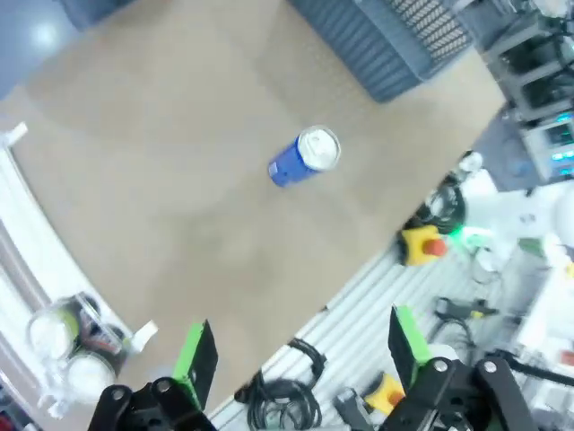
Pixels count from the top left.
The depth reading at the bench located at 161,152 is 42.1 cm.
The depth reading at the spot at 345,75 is 51.2 cm.
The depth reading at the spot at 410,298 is 71.2 cm.
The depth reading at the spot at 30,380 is 33.9 cm.
